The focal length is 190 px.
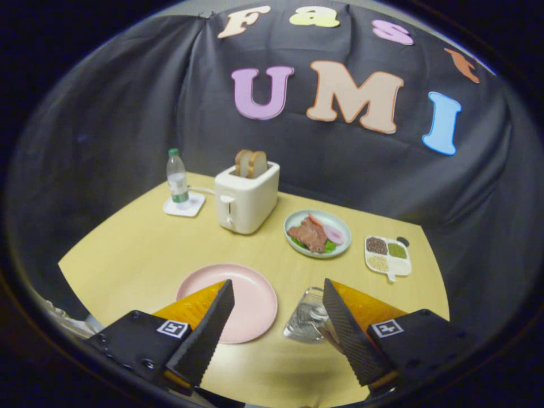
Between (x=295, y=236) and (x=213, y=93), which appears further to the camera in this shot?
(x=213, y=93)

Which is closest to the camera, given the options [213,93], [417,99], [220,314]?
[220,314]

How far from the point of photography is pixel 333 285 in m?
0.12

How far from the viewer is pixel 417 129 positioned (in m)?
0.46

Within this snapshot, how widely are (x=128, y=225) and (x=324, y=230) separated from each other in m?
0.66

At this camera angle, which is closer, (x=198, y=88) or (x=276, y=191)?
(x=276, y=191)

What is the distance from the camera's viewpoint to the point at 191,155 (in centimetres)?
91.9

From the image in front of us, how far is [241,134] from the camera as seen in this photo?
0.75 meters

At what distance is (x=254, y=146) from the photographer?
76.5cm

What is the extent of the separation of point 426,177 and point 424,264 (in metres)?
0.38

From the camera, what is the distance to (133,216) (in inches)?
21.45

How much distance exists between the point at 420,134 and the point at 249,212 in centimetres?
67.2

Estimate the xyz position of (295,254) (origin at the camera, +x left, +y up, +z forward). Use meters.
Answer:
(-0.060, -0.151, 0.464)

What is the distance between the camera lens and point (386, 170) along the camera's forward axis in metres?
0.60

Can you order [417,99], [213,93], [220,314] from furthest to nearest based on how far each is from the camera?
[213,93] > [417,99] > [220,314]

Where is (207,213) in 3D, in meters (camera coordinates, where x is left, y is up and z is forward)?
(0.215, -0.036, 0.587)

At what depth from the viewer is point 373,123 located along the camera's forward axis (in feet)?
1.74

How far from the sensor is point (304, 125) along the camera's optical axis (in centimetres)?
63.8

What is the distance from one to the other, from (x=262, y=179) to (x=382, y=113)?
506 mm

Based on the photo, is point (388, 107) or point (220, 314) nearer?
point (220, 314)

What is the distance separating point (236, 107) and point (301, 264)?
28.82 inches

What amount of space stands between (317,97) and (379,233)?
1.954ft

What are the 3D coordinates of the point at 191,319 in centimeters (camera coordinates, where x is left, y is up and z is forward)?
(4.5, -6.9, 7.3)
